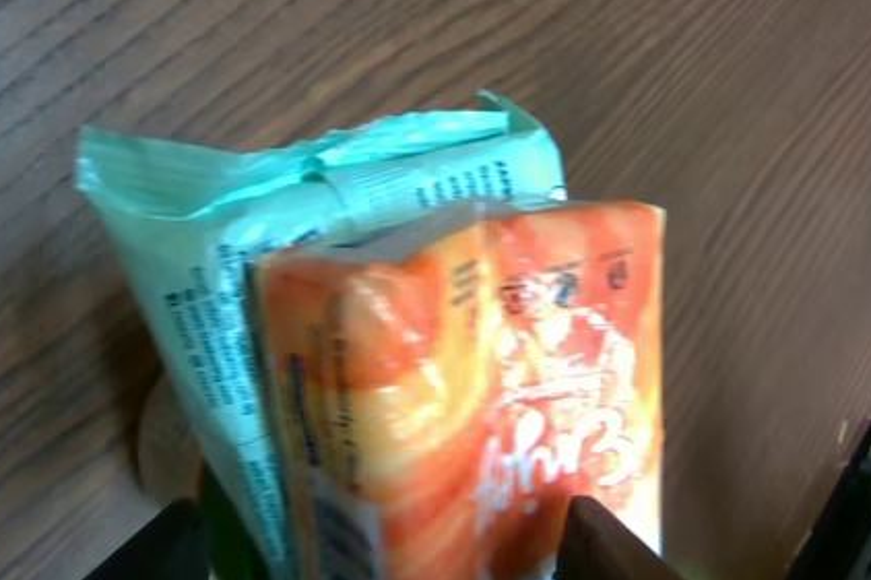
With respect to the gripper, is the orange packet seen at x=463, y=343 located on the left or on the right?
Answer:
Right
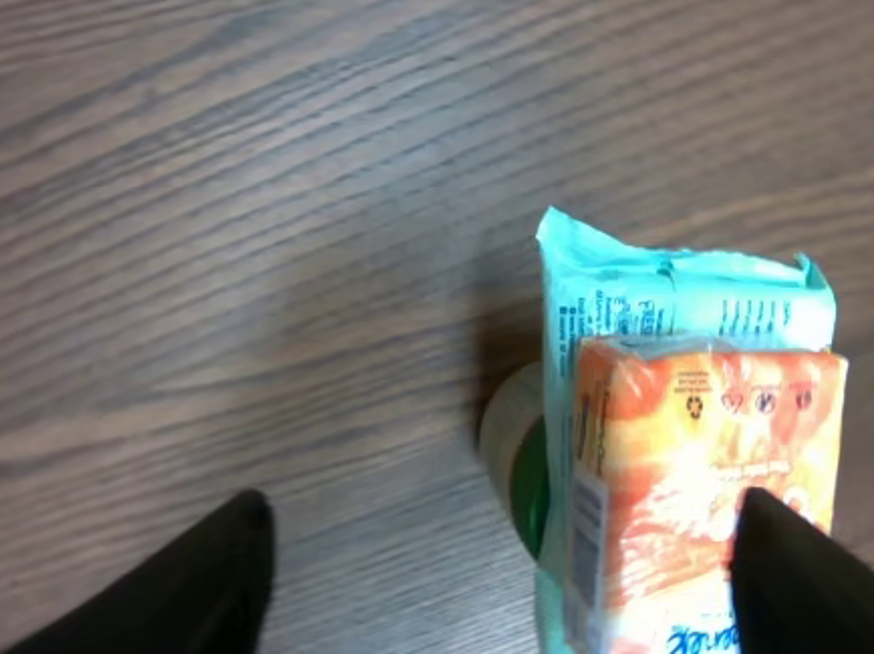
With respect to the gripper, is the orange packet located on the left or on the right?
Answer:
Right
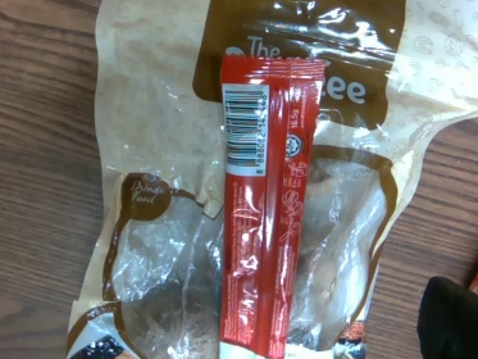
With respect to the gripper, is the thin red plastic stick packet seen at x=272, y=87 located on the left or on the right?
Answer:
Right
